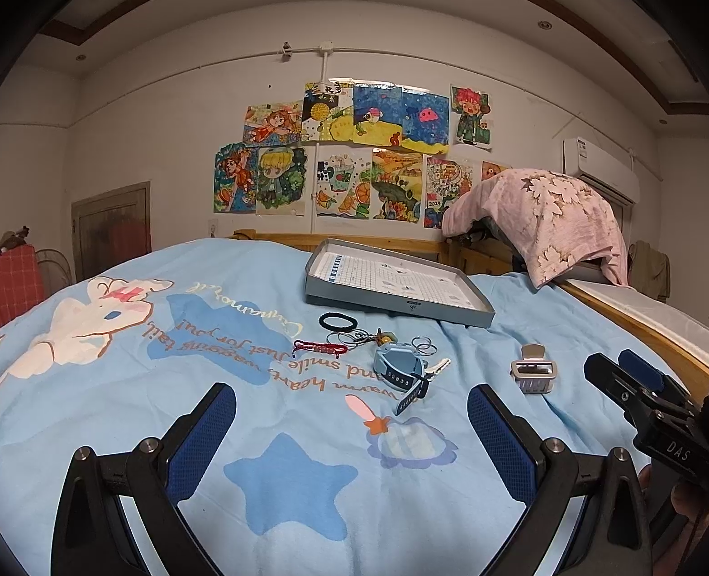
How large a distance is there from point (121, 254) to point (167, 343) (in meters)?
1.745

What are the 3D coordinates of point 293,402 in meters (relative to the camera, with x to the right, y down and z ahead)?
(-0.055, 0.104, 0.234)

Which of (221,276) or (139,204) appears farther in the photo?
(139,204)

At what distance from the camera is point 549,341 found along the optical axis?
0.364 m

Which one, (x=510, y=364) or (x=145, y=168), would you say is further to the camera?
(x=145, y=168)

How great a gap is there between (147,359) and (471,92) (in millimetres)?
1711

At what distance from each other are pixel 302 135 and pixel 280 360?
1.261 m

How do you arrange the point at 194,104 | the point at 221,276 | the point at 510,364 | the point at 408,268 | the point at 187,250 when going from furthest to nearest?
the point at 194,104, the point at 408,268, the point at 187,250, the point at 221,276, the point at 510,364

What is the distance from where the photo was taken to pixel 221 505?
0.115m

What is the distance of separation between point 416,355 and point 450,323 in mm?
173

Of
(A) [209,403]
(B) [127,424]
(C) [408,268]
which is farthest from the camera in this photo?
(C) [408,268]

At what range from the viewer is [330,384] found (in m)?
0.270

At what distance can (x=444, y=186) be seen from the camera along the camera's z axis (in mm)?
1307

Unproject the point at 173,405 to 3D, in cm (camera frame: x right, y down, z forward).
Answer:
(-15.1, 9.5, 18.1)

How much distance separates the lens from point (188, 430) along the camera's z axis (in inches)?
2.63

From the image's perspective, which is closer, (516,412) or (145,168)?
(516,412)

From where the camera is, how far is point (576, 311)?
43.4 centimetres

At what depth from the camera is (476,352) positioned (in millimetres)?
353

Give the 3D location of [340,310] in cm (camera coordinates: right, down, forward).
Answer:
(-2.4, 3.8, 46.7)

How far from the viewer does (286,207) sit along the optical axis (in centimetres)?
132.4

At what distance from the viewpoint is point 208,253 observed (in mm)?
516

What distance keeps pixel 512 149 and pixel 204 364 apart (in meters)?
1.677

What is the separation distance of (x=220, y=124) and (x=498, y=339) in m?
1.563
